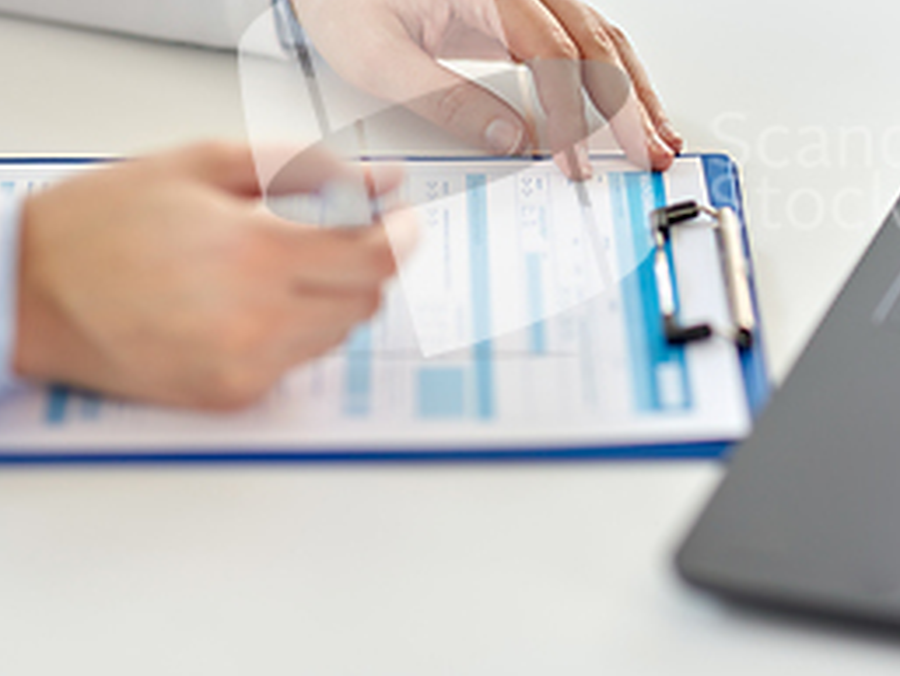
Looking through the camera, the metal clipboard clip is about 0.964 m away.
